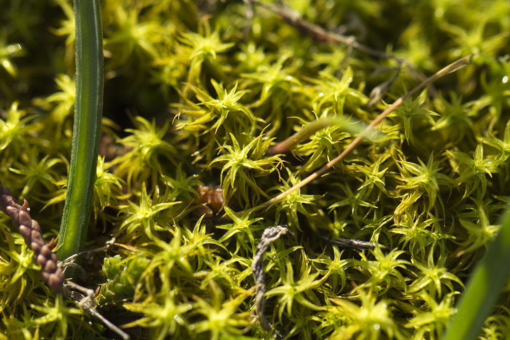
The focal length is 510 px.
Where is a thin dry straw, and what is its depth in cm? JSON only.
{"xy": [374, 125], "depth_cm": 6.4}
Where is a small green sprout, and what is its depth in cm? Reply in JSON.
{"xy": [246, 167], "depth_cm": 6.3}
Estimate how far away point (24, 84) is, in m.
0.081
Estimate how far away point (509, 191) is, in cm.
6.5
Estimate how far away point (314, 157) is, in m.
0.065
